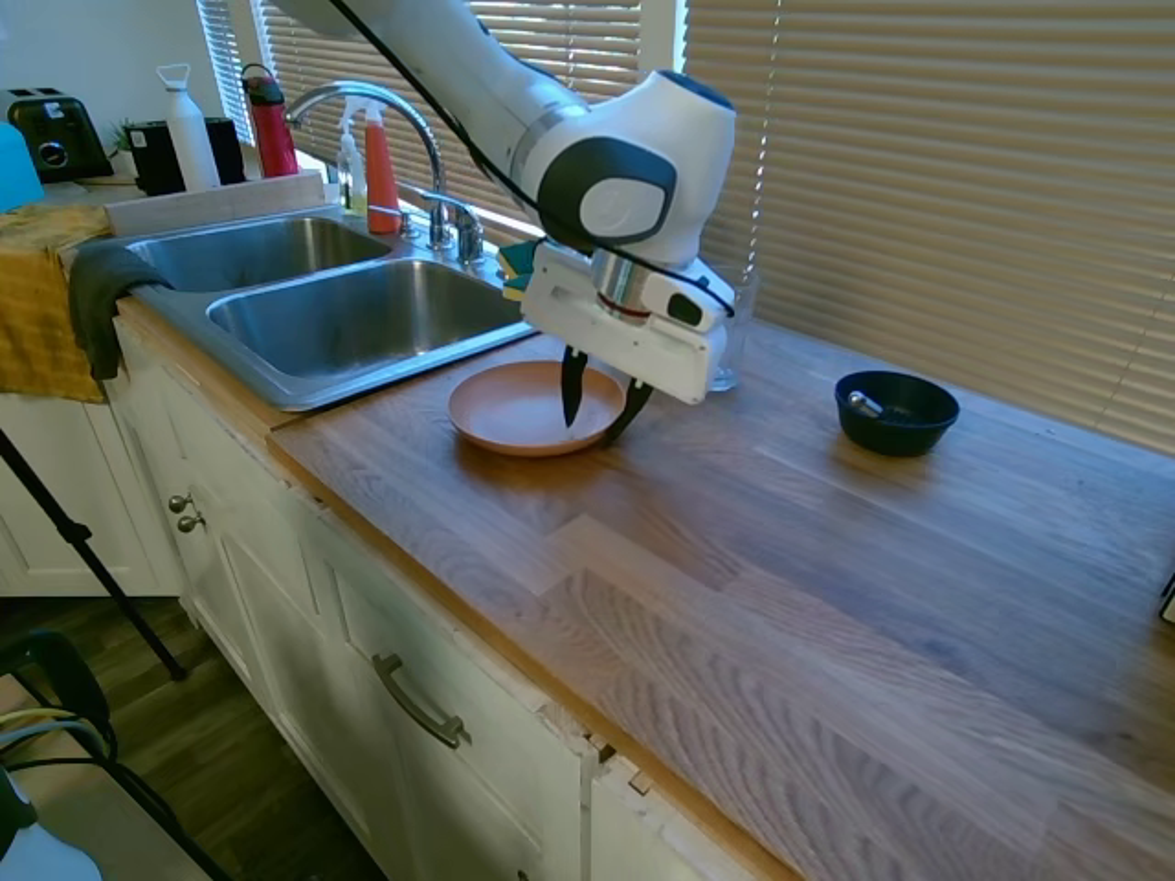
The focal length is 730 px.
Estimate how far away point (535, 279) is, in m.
0.680
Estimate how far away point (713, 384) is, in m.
0.652
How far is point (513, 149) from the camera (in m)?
0.533
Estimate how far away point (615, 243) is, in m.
0.542
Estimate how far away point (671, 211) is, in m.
0.556
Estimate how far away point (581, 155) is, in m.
0.494
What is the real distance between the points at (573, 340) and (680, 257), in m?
0.141
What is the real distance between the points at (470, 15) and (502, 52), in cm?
3.9
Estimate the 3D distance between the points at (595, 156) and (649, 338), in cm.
19.6
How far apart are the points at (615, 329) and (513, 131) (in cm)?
19.8
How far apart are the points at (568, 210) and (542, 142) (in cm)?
5.0
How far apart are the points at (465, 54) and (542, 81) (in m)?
0.063
